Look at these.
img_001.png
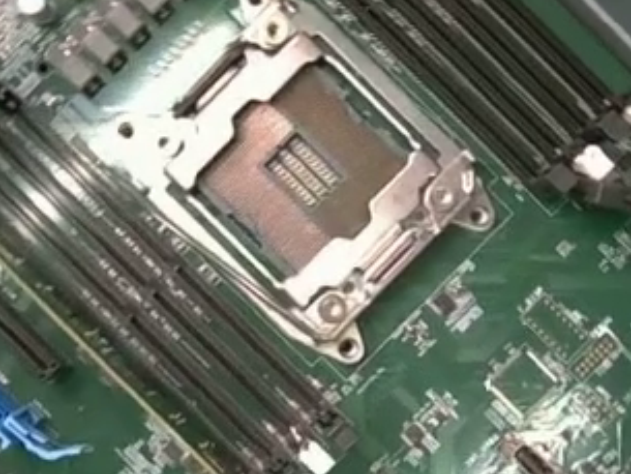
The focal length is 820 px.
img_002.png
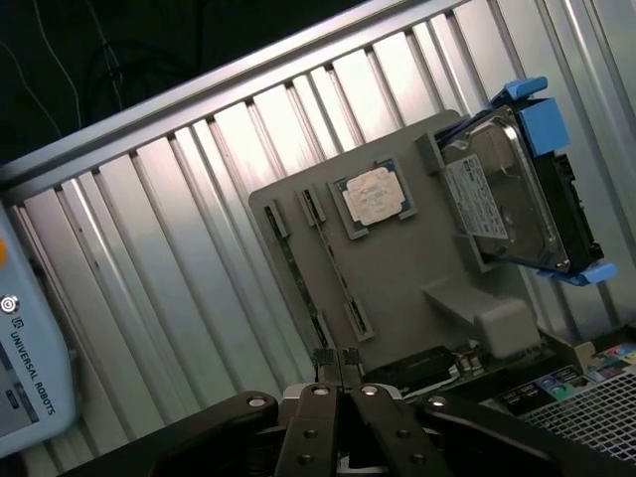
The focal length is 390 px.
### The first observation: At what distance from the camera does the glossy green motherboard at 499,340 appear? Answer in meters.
0.249 m

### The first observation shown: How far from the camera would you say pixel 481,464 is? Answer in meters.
0.246 m

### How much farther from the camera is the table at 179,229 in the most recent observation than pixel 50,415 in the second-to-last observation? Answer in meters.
0.126 m

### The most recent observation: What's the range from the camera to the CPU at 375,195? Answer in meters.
0.344 m

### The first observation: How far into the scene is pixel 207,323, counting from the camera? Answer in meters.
0.245 m

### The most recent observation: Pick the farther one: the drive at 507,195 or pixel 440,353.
pixel 440,353

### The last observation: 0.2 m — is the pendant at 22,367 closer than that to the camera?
no

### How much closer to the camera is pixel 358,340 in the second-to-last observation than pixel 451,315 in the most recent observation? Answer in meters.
0.049 m

